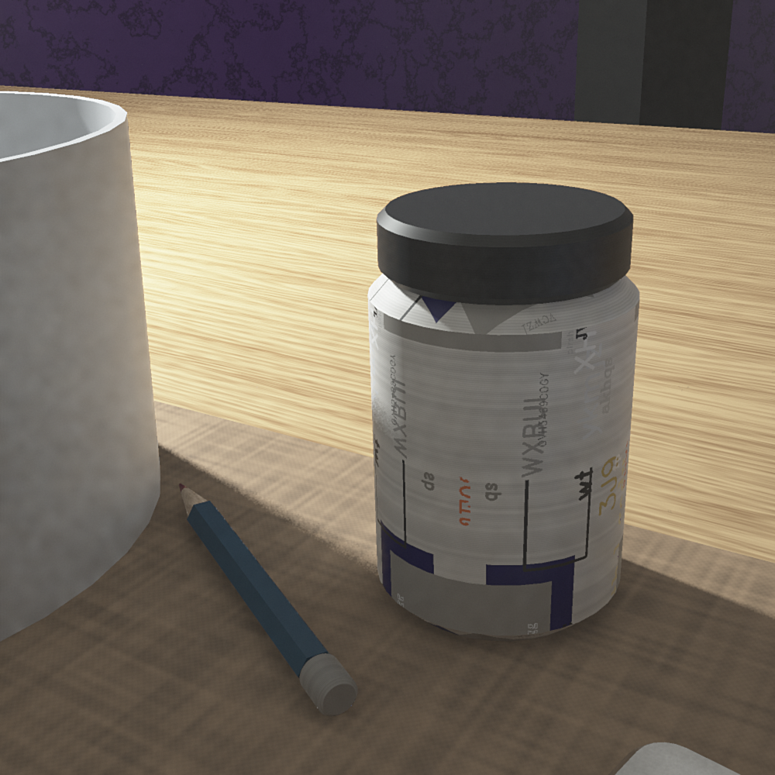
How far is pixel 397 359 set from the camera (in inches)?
9.06

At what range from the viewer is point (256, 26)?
8.501 feet

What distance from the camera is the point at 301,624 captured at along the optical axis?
24.4 cm

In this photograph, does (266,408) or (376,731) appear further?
(266,408)

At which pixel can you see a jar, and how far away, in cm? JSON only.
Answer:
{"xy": [502, 404], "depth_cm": 22.1}

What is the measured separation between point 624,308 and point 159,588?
14.2 cm

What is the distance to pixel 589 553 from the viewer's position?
0.794 ft

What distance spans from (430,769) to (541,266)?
0.346 ft

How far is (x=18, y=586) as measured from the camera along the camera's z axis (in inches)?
10.10

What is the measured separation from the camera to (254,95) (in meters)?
2.645

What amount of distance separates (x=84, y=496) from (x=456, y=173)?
583 millimetres

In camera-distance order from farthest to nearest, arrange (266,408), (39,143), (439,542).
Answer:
(266,408) → (39,143) → (439,542)

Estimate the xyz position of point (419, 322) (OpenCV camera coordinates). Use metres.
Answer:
(0.007, -0.014, 0.222)

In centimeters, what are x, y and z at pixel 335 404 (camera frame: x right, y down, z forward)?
(-2.0, 0.6, 39.1)

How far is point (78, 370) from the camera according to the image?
10.26 inches

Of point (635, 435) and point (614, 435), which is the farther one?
point (635, 435)

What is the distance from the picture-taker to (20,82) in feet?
7.729

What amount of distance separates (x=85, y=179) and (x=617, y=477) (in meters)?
0.147
